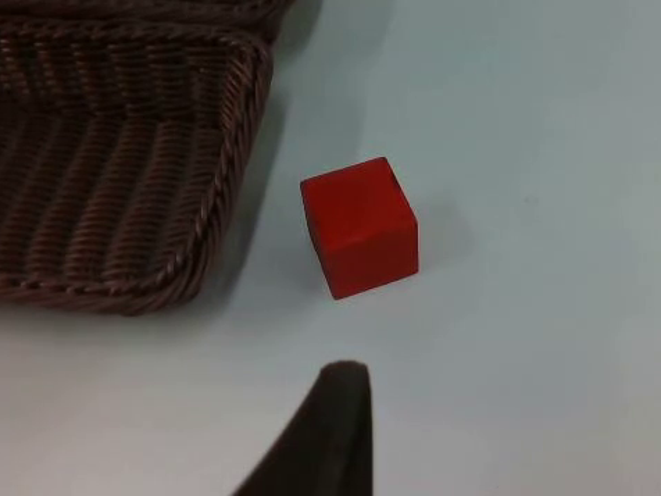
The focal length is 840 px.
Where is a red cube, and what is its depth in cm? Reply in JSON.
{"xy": [361, 218], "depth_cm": 43.0}
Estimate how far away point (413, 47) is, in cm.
58.7
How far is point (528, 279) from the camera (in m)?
0.46
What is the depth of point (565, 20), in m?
0.60
